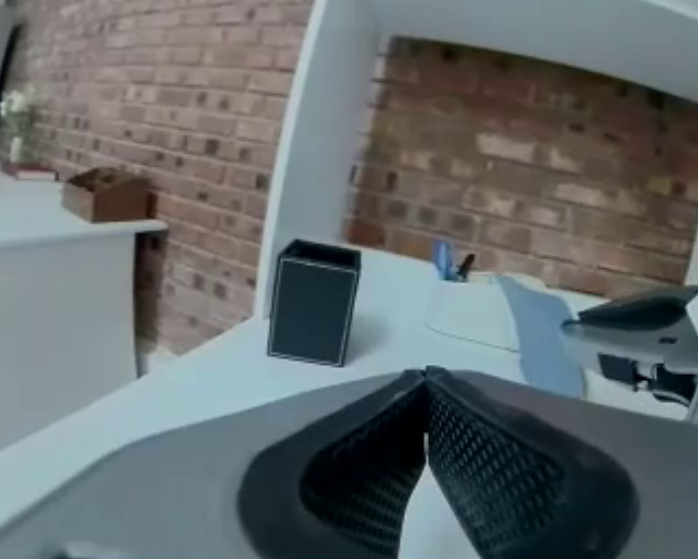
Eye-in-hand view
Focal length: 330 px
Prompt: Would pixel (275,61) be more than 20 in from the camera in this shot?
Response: yes

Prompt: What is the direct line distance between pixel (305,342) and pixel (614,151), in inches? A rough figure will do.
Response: 25

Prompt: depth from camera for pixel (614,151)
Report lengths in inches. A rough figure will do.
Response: 19

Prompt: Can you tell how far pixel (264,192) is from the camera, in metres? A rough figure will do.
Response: 0.75

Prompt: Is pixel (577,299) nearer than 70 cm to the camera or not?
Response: yes

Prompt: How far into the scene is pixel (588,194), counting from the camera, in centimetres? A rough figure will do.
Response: 52

